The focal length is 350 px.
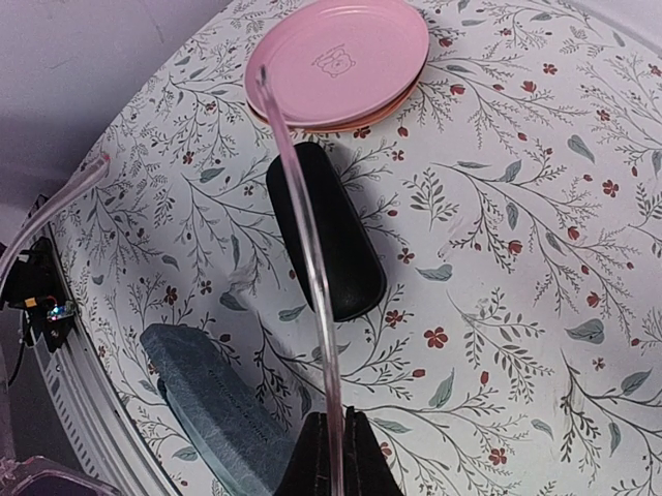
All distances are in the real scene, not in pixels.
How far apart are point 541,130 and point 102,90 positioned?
658 mm

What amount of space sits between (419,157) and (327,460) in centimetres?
27.0

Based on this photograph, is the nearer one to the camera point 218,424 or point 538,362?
point 218,424

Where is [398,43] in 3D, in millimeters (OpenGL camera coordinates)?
(67, 205, -315)

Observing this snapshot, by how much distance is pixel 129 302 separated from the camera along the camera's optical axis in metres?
0.347

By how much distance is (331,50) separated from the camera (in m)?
0.346

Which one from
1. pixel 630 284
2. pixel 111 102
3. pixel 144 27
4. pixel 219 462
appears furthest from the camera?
pixel 111 102

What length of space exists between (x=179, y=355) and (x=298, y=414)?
10.5 cm

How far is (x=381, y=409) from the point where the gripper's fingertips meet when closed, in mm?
169

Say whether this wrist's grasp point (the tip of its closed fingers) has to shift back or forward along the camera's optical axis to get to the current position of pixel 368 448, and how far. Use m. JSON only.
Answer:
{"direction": "back", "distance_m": 0.022}

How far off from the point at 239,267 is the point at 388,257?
13.5cm

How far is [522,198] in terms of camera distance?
0.258 m

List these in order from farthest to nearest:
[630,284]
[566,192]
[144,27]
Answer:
[144,27]
[566,192]
[630,284]

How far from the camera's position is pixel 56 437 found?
326mm

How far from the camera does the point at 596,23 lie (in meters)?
0.283

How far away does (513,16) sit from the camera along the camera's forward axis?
1.040ft

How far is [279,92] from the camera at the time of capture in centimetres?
34.9

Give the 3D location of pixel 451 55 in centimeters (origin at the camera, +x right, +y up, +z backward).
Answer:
(12.6, 20.1, -32.2)

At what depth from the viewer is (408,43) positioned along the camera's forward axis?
0.308 m

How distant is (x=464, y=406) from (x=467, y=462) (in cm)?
4.4

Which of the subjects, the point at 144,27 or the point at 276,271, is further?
the point at 144,27

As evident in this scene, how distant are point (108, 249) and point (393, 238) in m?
0.348

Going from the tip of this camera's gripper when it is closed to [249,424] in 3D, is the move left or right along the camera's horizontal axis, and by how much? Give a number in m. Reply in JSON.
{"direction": "left", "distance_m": 0.057}

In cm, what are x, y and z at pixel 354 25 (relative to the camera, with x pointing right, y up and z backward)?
(2.4, 24.8, -34.3)

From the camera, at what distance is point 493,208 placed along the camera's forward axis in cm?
26.4

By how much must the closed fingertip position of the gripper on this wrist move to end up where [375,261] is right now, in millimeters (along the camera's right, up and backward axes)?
(30, 41, -157)

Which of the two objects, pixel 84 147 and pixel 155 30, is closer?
pixel 155 30
